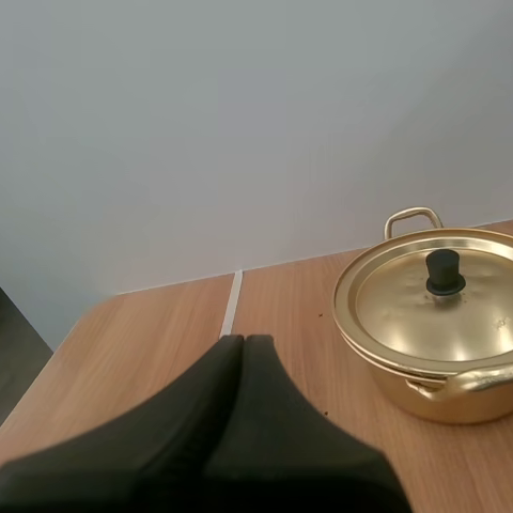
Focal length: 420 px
Q: If you faced the camera, which of your ears, right or left, would be nearer to the black knob?
A) right
B) left
A: B
Q: To slide the black knob toward the centre of the photo, which side of it should I push, right or left?
A) left
B) right
A: B
Q: A case fits the black knob snugly. Would there be room to spare if the pot @ 459,315 were put in it instead?
A) no
B) yes
A: A
Q: Lit by the same flash from equal distance, which of the pot @ 459,315 or the black knob would block less of the light?
A) the black knob
B) the pot
A: A
Q: Should a rope on the pot @ 459,315 be pulled leftwards to centre it in the frame?
A) no
B) yes
A: B
